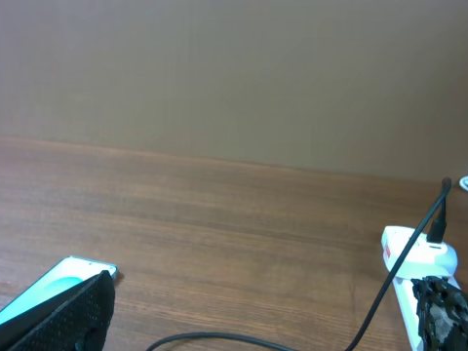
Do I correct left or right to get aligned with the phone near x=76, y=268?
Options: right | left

left

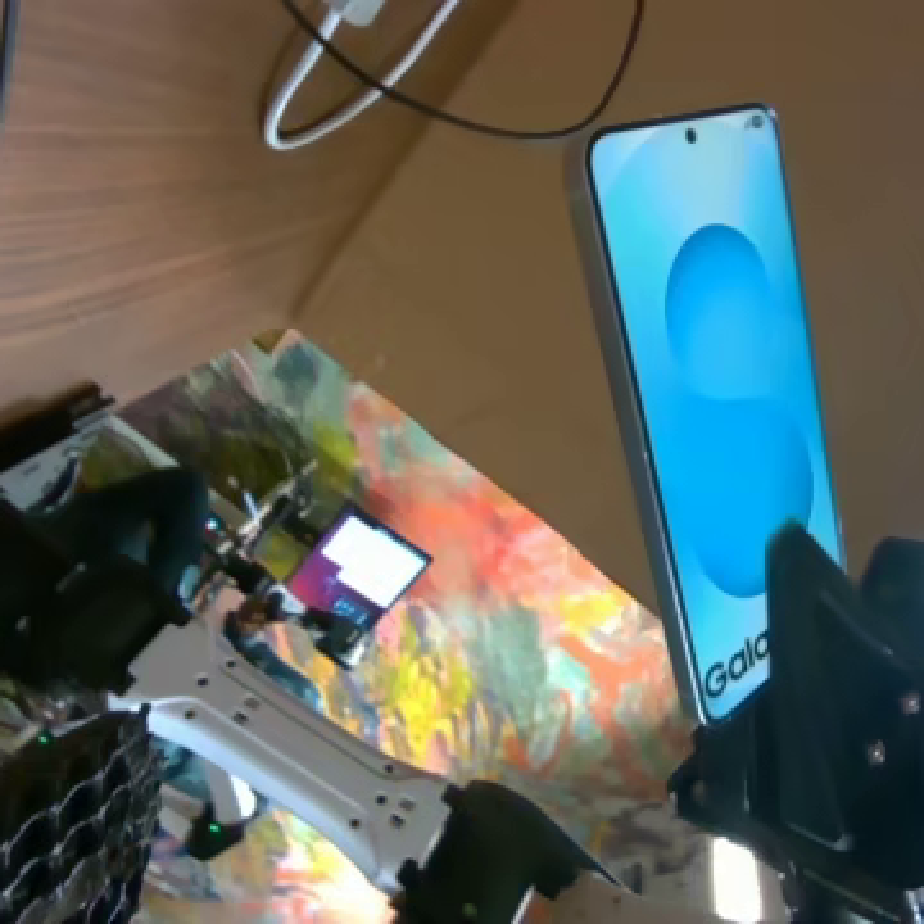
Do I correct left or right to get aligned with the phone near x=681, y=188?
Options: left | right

right

